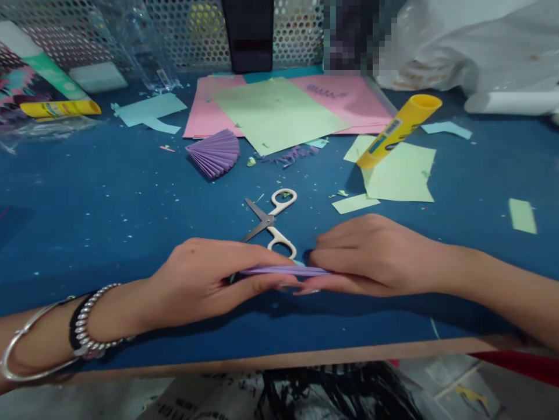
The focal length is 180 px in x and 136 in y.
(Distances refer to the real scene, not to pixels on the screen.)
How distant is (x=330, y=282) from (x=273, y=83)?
42.4 cm

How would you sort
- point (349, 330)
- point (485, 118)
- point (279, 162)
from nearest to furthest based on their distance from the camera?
1. point (349, 330)
2. point (279, 162)
3. point (485, 118)

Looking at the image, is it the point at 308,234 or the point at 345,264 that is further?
the point at 308,234

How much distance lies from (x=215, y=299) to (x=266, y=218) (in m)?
0.112

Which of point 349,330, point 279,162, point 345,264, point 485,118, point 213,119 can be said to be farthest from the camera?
point 485,118

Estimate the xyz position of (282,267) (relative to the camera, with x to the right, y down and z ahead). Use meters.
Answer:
(0.001, 0.051, 0.123)

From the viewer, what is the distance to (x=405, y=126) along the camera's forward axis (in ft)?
0.582

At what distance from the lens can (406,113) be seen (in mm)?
170

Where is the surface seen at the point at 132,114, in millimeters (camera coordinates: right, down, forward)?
(-243, -209, 278)

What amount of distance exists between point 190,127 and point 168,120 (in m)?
0.048

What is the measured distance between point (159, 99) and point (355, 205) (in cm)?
39.9

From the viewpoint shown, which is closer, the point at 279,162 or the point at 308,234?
the point at 308,234

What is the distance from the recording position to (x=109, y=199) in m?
0.204

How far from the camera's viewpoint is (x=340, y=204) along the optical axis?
0.220 m

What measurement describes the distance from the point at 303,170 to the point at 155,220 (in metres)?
0.197

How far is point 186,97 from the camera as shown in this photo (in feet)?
1.002

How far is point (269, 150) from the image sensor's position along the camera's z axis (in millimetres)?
255

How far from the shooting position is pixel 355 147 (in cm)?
26.6

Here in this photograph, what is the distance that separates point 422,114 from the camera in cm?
16.7

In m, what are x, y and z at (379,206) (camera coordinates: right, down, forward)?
(0.114, -0.005, 0.223)

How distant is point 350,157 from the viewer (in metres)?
0.257

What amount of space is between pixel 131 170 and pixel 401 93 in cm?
46.8
